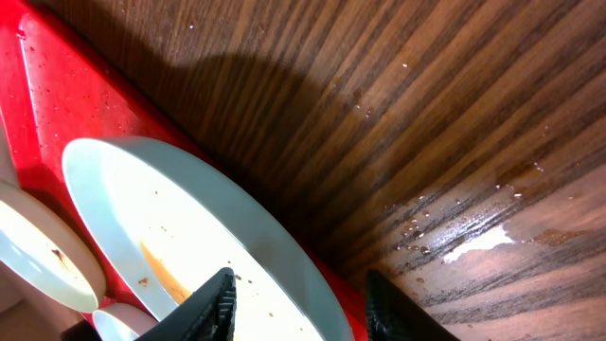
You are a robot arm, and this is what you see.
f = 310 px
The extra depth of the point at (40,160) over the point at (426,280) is 5.6 inches.
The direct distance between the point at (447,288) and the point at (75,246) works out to 11.9 inches.
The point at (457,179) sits 3.6 inches from the camera.
